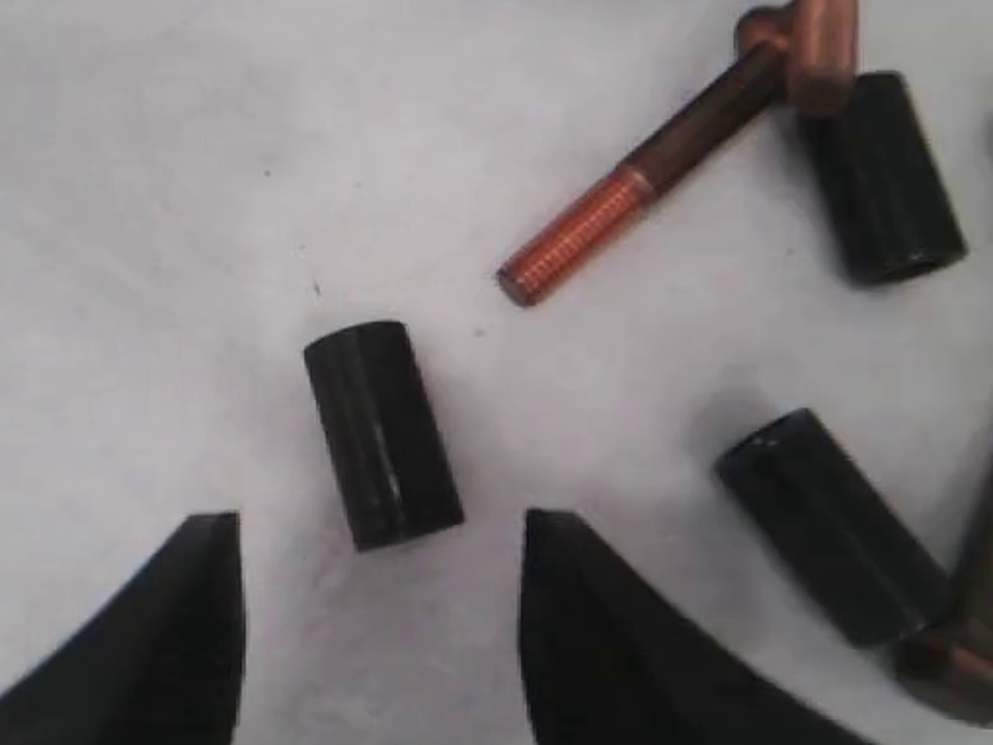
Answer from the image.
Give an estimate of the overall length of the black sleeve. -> I'd guess 36 mm.
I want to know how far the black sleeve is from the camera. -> Looks like 155 mm.
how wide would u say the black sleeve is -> Best guess: 18 mm.
